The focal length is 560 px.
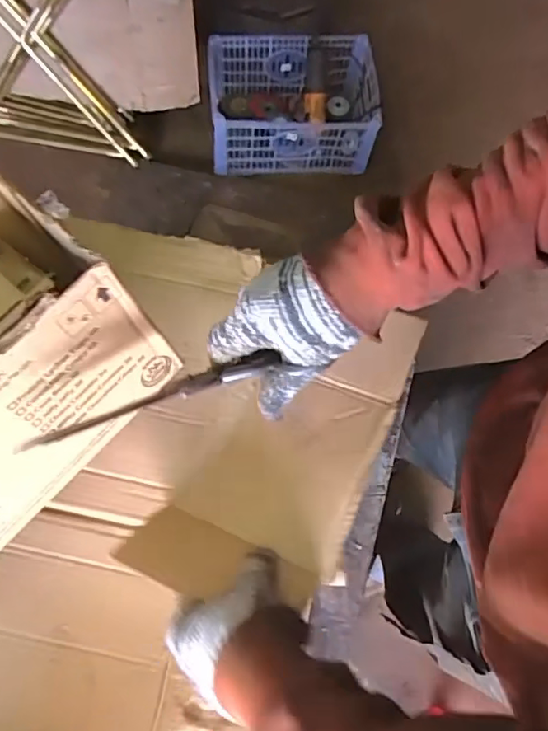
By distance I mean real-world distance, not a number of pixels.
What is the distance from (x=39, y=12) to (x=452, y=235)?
1.17 metres

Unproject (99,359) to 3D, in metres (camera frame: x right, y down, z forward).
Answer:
(-0.135, -0.004, 0.430)

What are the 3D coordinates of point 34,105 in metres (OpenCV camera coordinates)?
(-0.571, -0.618, 1.332)

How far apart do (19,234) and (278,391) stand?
277mm

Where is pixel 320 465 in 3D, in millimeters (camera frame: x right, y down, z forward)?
(44, 95, 529)

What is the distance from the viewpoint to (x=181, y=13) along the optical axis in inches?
45.49

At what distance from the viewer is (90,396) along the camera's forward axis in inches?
17.54

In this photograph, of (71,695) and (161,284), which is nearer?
(71,695)

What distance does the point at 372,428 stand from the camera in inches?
20.89

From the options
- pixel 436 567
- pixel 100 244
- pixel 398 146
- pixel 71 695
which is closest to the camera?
pixel 71 695

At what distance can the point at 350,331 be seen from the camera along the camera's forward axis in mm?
401

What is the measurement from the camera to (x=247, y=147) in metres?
1.36

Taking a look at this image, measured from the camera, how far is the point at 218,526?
0.52 m

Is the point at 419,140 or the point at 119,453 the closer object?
the point at 119,453

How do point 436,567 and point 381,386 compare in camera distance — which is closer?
point 381,386

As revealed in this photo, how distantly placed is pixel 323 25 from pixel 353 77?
144mm

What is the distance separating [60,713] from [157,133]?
125.3 cm

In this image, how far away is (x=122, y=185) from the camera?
4.504 feet

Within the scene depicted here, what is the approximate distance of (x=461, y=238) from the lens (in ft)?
1.21

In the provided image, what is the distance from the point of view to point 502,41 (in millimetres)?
1552

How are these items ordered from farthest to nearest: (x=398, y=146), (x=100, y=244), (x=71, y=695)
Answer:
(x=398, y=146) > (x=100, y=244) > (x=71, y=695)

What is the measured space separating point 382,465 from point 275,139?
1.02 meters

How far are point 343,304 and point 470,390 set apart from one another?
0.31 m
